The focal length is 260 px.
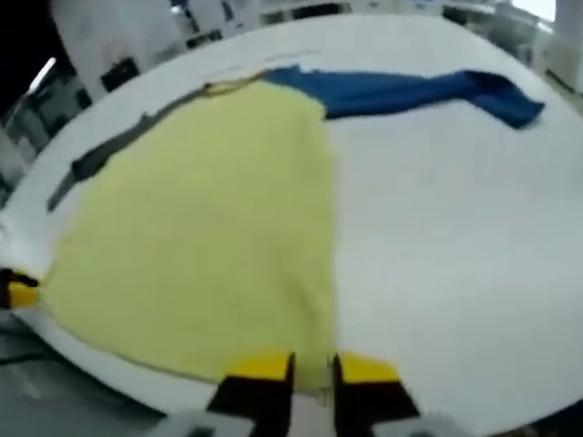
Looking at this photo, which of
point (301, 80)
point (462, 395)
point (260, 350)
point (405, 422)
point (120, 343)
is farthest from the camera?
point (301, 80)

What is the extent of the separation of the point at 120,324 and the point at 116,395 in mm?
56

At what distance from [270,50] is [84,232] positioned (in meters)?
0.550

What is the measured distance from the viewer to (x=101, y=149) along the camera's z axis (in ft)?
1.370

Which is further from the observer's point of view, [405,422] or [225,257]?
[225,257]

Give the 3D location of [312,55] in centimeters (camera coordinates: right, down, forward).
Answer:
(3.6, -31.6, 43.7)

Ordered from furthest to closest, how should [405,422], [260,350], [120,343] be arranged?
[120,343] > [260,350] > [405,422]

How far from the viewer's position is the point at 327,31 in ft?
1.924

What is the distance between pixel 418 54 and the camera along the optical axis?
36.3 centimetres

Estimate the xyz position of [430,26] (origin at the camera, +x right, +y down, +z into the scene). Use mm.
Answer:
(391, -573, 537)

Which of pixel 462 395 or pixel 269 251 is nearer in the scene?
pixel 462 395

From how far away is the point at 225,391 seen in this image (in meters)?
0.068

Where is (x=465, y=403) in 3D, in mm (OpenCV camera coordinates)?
(83, 89, 82)

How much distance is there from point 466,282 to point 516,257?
44mm

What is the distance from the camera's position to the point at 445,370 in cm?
9.7

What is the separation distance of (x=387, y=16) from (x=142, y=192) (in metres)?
0.961

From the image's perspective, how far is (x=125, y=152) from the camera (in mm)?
352

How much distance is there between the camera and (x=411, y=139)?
0.210m

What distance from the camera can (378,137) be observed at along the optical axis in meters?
0.221

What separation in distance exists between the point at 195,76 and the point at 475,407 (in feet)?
2.401

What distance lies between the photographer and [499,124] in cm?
20.2

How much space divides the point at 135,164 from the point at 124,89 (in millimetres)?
1017

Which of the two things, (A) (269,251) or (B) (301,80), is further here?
(B) (301,80)
